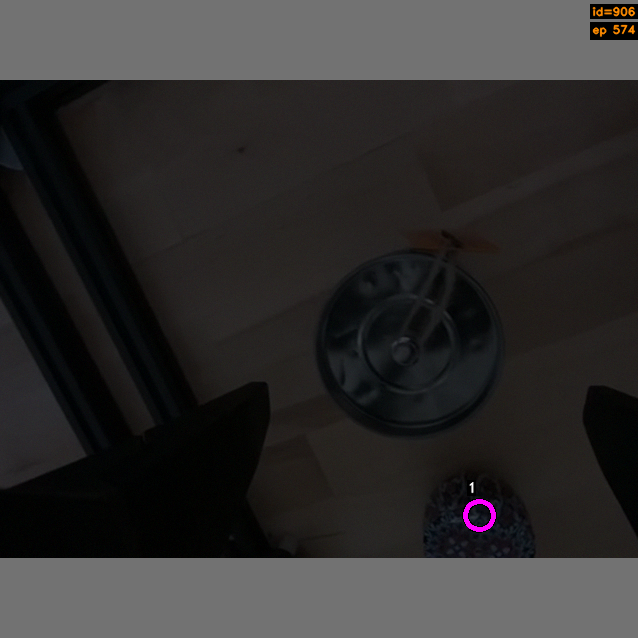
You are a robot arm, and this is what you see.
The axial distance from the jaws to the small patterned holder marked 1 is 92 millimeters.
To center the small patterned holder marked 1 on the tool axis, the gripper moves 42 millimeters to the right and 123 millimeters down.
